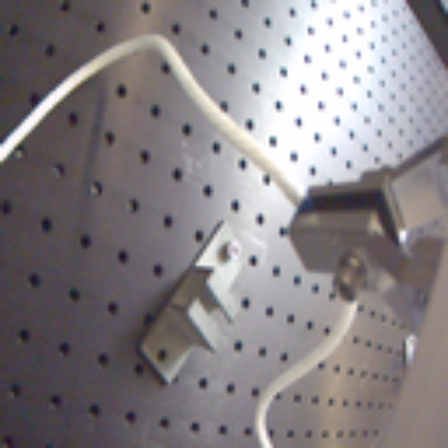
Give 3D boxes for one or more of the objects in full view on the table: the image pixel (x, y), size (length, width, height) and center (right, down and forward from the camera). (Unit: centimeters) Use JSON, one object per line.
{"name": "metal bracket", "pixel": [183, 323], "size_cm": [8.8, 3.2, 2.8], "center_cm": [-1.3, 3.9, 23.5]}

